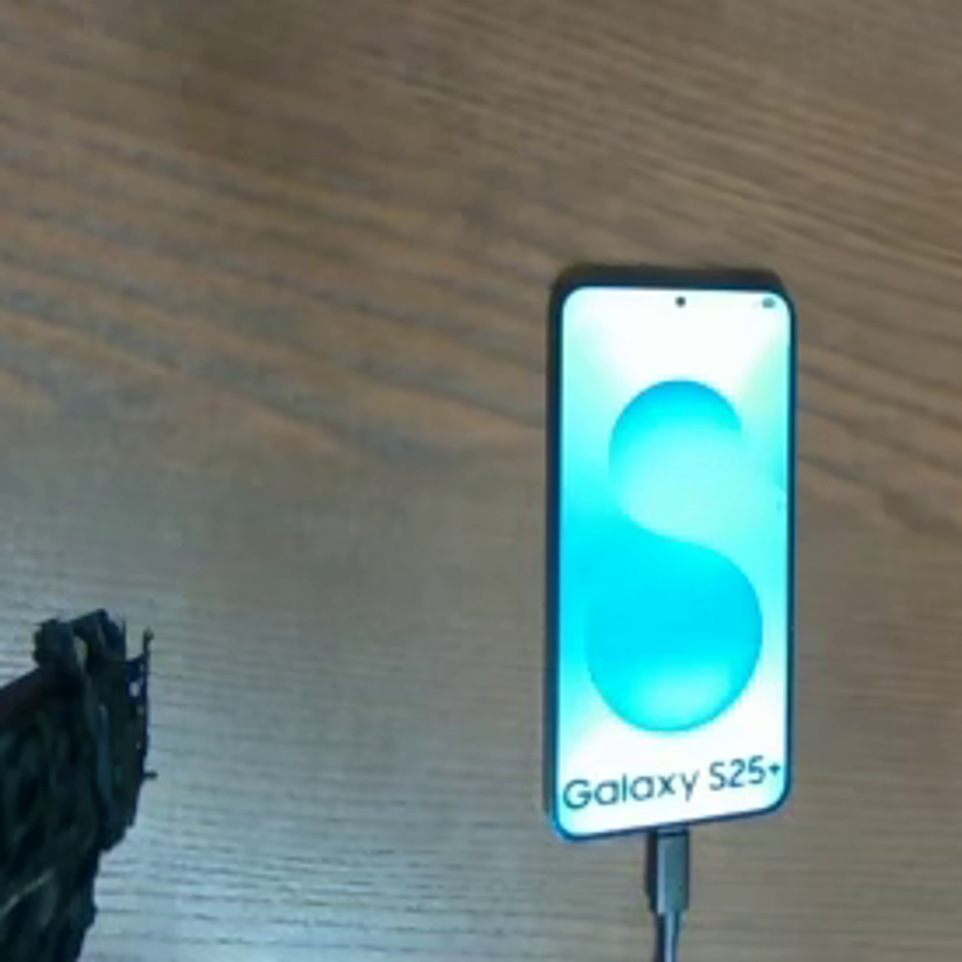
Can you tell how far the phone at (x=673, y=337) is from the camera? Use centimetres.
Approximately 33.2 centimetres.
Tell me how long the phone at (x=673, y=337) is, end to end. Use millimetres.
Approximately 161 millimetres.
